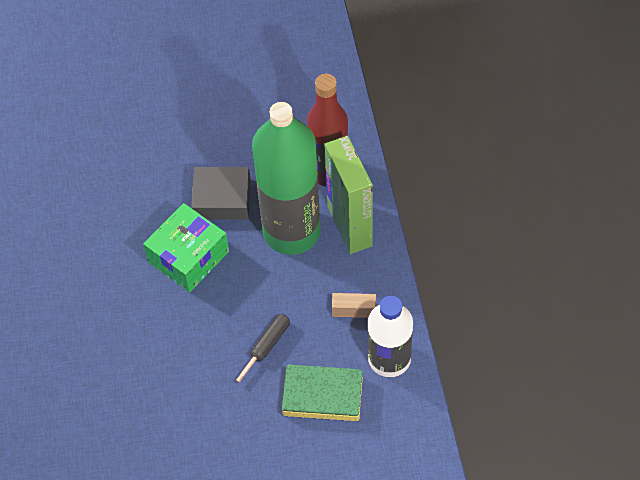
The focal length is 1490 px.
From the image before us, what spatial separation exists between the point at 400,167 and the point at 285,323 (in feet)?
3.474

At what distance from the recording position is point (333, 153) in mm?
2122

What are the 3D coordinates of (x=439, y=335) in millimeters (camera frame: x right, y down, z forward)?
(237, 190, 2957)

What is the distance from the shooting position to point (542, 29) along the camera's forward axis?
333.3 cm

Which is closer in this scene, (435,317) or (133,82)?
(133,82)

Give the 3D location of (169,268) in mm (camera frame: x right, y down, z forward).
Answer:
(-221, 42, 2193)

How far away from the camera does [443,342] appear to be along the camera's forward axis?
9.676 feet

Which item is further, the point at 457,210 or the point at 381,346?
the point at 457,210

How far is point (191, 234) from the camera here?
7.209 feet

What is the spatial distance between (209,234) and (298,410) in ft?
0.987

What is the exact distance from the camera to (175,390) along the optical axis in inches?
84.01

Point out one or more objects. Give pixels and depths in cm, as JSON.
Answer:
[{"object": "block", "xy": [352, 304], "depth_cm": 216.0}]

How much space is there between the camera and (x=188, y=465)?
6.809 feet

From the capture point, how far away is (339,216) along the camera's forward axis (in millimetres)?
2214

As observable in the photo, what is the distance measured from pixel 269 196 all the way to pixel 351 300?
0.647 feet

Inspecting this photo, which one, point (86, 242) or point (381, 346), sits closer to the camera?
point (381, 346)

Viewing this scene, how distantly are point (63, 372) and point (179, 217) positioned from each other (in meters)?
0.283

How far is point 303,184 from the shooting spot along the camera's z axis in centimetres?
208.6
